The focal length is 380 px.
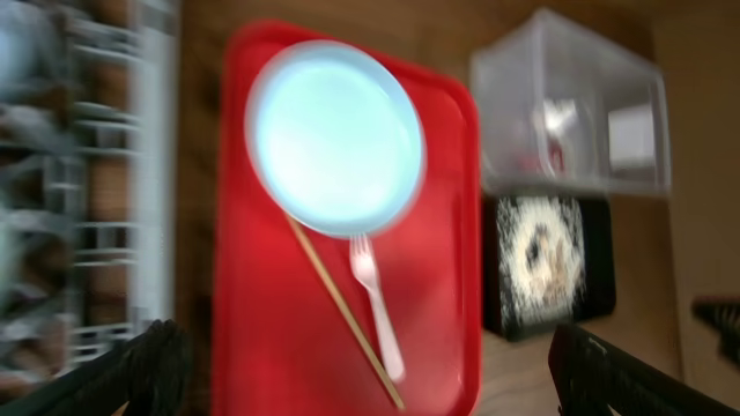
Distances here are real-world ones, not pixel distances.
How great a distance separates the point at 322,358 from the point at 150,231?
0.20 meters

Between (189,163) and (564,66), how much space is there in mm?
508

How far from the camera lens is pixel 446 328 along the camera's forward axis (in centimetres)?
43.8

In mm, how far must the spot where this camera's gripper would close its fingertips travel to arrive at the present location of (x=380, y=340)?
301

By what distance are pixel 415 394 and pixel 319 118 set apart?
1.018ft

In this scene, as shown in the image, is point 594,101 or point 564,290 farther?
point 594,101

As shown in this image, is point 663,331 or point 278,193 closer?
point 278,193

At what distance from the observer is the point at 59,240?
9.78 inches

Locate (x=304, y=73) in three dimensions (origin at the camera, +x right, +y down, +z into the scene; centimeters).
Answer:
(-6.3, -13.0, 35.8)

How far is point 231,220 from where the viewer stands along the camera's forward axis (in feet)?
1.04

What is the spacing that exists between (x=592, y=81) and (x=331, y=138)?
458 mm

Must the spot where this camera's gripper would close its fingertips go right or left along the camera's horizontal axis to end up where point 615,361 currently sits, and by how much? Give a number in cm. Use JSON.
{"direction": "right", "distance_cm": 4.8}

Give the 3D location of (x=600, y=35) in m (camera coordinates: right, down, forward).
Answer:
(0.428, -0.324, 0.689)

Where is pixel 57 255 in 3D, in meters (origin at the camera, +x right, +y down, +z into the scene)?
(-0.209, 0.031, 0.248)

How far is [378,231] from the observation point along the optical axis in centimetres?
39.7

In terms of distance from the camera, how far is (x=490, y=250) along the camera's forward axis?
0.45 meters

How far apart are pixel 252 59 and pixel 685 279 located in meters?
0.93

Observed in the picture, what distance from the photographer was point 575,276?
584mm

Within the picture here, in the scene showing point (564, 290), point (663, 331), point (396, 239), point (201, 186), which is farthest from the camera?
point (663, 331)

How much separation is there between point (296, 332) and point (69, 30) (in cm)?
28.8

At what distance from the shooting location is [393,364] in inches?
15.18

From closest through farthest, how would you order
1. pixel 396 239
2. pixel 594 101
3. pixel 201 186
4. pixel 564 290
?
1. pixel 201 186
2. pixel 396 239
3. pixel 564 290
4. pixel 594 101

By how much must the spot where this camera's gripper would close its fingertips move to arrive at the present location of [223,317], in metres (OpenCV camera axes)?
(-0.120, 0.055, 0.212)

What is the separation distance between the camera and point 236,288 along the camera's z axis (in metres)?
0.32

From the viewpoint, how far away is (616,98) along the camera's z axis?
2.005ft

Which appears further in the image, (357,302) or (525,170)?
(525,170)

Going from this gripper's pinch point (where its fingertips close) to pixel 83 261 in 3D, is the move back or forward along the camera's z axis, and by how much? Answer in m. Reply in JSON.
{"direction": "forward", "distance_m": 0.161}
